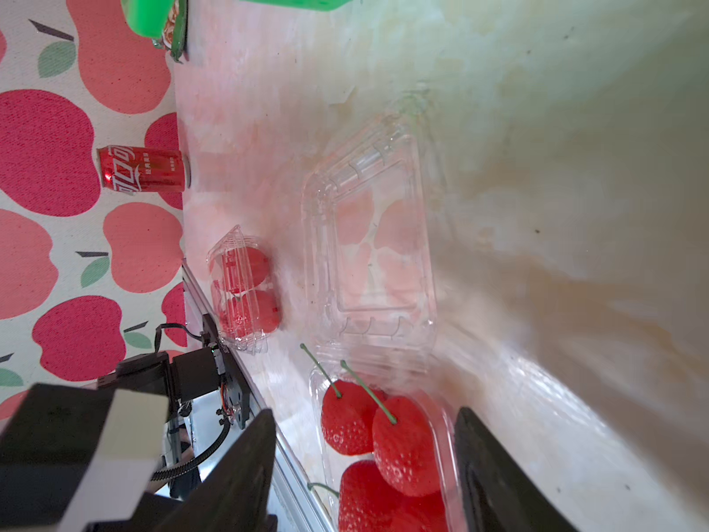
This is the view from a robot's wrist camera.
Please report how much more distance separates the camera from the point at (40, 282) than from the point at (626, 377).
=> 47.4 cm
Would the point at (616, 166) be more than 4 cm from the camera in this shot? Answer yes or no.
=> yes
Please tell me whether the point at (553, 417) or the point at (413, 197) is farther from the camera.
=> the point at (413, 197)
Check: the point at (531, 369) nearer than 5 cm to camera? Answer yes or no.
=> no
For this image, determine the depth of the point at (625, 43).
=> 7.8 cm
